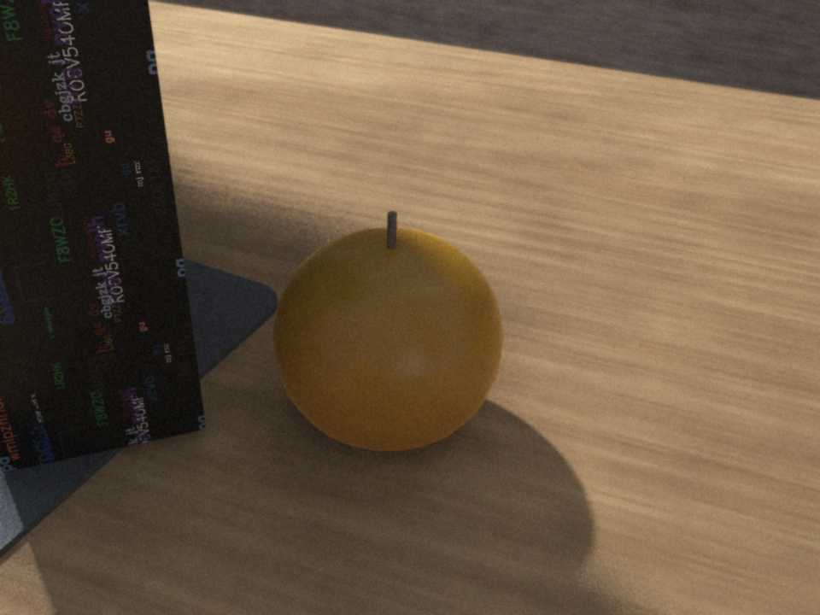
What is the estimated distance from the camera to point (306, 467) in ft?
0.790

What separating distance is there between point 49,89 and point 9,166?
0.066 feet

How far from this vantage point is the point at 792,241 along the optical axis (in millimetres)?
361

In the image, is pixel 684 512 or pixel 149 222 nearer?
pixel 149 222

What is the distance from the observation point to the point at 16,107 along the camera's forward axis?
0.180 metres

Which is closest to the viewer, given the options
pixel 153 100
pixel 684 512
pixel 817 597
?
pixel 153 100

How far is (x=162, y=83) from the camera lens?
48.8 cm

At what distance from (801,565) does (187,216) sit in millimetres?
264

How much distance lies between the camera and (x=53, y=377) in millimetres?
220

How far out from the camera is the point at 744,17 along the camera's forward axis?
2147mm

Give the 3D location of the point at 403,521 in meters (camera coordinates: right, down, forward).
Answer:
(-0.002, 0.058, 0.226)

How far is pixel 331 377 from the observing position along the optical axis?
215 mm

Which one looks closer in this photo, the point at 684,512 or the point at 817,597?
the point at 817,597

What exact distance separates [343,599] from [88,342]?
0.093 metres

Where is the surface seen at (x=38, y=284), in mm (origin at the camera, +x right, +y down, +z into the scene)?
(-90, -6, 204)

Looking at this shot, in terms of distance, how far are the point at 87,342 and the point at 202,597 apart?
7.1 cm

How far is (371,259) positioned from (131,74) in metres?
0.073

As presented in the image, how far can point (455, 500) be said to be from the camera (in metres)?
0.233

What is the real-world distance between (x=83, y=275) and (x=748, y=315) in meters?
0.233

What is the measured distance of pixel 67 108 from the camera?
184 millimetres

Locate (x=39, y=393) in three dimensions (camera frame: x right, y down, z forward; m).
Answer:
(-0.097, 0.023, 0.221)

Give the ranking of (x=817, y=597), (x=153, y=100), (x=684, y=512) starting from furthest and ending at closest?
(x=684, y=512)
(x=817, y=597)
(x=153, y=100)
